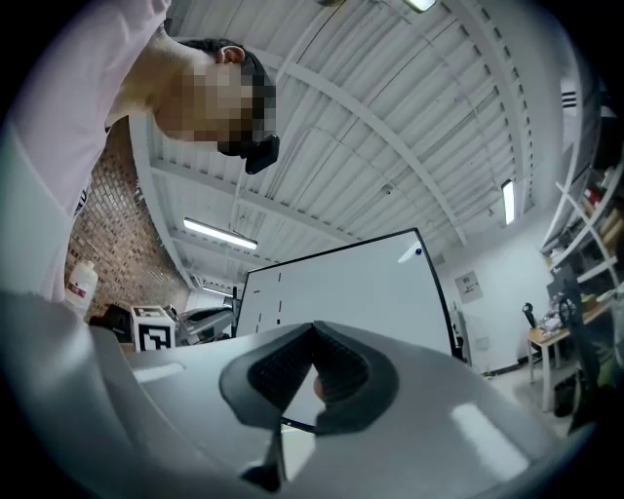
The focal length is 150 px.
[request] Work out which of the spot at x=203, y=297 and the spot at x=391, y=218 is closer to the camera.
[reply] the spot at x=391, y=218
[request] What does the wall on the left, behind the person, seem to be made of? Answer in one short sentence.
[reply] It seems to be made of brick.
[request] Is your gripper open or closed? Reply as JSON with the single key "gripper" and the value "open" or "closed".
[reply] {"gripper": "closed"}
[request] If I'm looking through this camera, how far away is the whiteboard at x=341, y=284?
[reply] 72 cm
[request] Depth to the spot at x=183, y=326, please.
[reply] 20 cm
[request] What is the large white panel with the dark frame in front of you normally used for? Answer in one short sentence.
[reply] It looks like a whiteboard, which is normally used for writing and drawing with markers.
